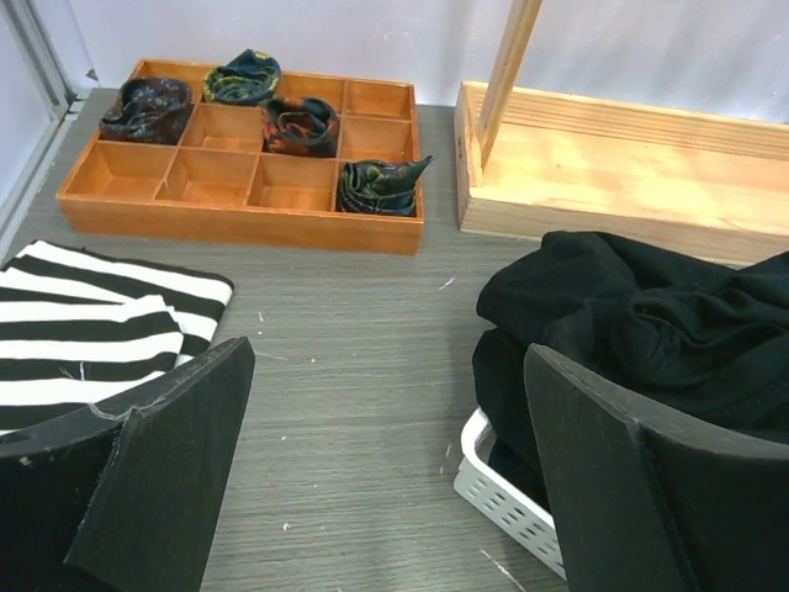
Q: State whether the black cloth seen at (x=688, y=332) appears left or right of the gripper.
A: right
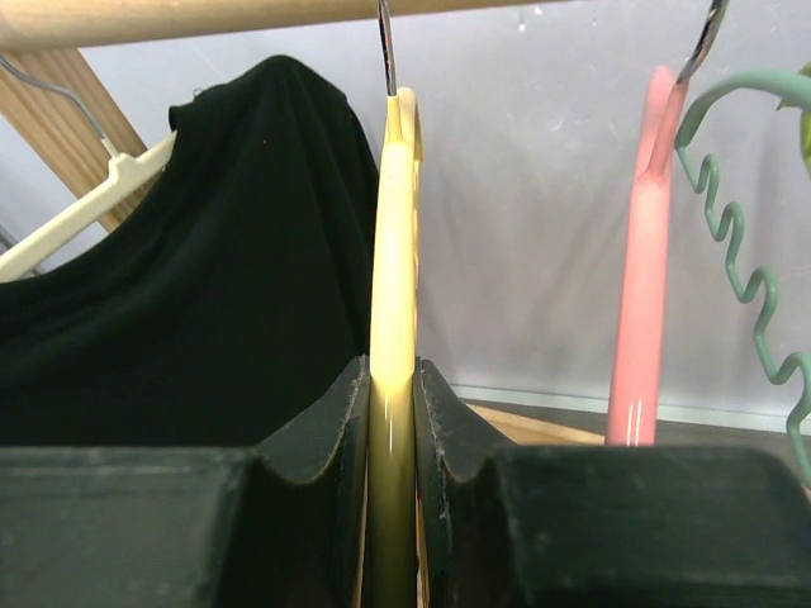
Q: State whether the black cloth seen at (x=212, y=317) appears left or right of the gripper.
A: left
